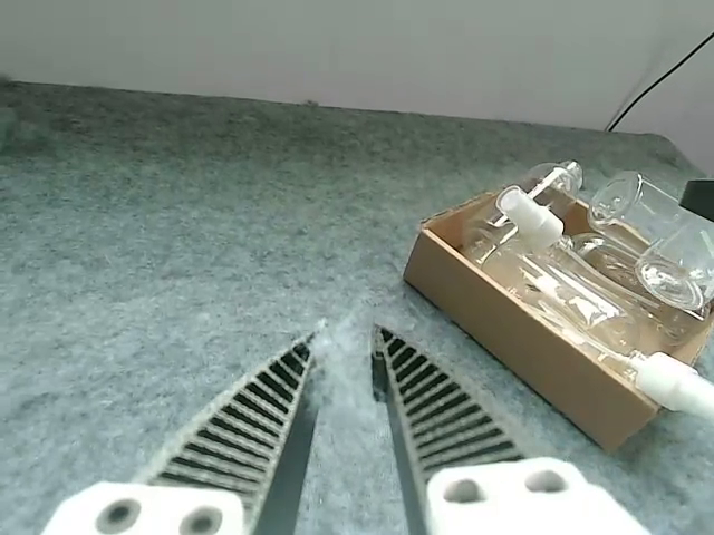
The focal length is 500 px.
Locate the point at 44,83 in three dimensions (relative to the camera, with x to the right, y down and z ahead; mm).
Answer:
(-239, -141, 386)

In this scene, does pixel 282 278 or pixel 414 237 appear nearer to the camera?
pixel 282 278

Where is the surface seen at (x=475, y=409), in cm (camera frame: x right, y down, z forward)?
(2.3, 2.8, 9.8)

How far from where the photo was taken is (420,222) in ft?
1.236

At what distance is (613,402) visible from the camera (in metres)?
0.249

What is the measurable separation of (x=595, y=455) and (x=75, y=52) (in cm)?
44.0

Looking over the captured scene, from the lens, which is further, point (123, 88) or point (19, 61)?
point (123, 88)

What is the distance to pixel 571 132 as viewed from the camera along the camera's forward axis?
609 mm

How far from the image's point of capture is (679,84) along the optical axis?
0.626 metres

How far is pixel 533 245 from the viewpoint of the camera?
322 mm

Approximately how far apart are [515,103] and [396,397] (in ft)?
1.741

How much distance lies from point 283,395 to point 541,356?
0.193 meters

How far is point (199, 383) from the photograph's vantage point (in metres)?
0.231

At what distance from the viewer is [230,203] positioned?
335 mm

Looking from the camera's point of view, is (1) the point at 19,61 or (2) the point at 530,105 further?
(2) the point at 530,105

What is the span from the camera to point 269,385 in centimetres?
11.4

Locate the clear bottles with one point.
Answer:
(557, 280)

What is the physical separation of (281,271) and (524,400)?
0.155 metres
